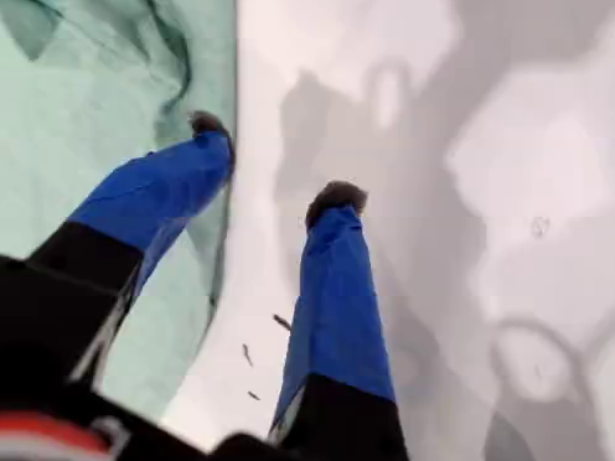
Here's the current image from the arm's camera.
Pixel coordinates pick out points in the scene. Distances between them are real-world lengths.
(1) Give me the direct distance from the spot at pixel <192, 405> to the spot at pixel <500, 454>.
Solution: Just about 15.1 cm.
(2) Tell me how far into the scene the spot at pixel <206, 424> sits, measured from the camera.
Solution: Somewhere near 29.8 cm.
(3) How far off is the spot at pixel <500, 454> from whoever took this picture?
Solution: Roughly 22.0 cm.
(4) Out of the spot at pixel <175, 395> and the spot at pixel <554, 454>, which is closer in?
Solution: the spot at pixel <554, 454>
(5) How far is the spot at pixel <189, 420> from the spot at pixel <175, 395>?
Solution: Around 1.4 cm.
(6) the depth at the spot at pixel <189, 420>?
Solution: 30.3 cm, roughly.
